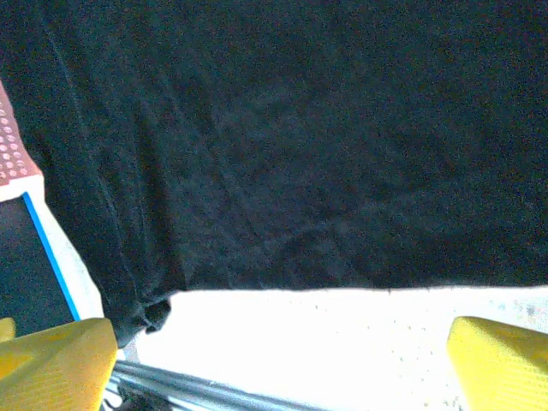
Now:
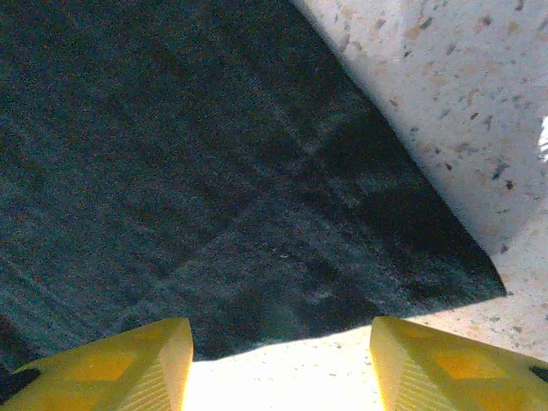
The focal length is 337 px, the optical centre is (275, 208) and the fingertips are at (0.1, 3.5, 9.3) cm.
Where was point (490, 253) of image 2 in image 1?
out of view
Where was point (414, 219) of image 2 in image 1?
out of view
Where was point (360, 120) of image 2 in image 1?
out of view
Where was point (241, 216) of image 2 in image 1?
[510, 159]
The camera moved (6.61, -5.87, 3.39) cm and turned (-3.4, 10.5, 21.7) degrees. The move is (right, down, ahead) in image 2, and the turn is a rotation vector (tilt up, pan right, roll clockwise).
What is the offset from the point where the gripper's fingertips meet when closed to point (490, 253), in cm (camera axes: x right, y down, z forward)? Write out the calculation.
Match in image 1: out of view, so can't triangulate
Estimated depth ≈ 8.7 cm
Right of the camera = (x - centre x) × depth / focal length = (490 - 275) × 8.7 / 337 = 5.6 cm
Down from the camera = (y - centre y) × depth / focal length = (253 - 208) × 8.7 / 337 = 1.2 cm
Offset = (right, down, depth) - fingertips = (5.6, 1.2, 8.7) - (0.1, 3.5, 9.3) = (5.5, -2.3, -0.6) cm
If I closed now, would that point be between the fingertips? no
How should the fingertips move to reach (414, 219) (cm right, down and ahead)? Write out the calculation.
Match in image 1: out of view, so can't triangulate
Estimated depth ≈ 8.8 cm
Right of the camera = (x - centre x) × depth / focal length = (414 - 275) × 8.8 / 337 = 3.6 cm
Down from the camera = (y - centre y) × depth / focal length = (219 - 208) × 8.8 / 337 = 0.3 cm
Offset = (right, down, depth) - fingertips = (3.6, 0.3, 8.8) - (0.1, 3.5, 9.3) = (3.5, -3.2, -0.5) cm
If I closed now, would that point be between the fingertips? no
